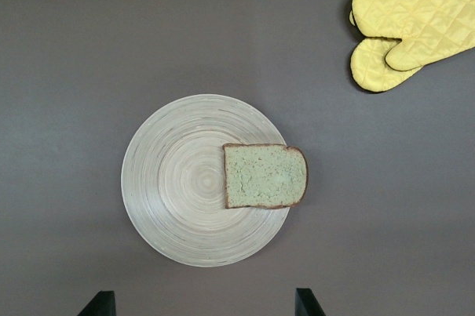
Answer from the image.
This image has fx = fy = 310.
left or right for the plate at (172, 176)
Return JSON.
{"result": "left"}
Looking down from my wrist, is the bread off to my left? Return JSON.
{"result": false}
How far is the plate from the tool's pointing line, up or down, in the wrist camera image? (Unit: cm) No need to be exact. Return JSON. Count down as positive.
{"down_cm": -3}
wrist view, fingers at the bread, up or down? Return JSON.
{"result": "up"}
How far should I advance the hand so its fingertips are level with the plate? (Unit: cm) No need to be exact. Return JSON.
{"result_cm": 40}
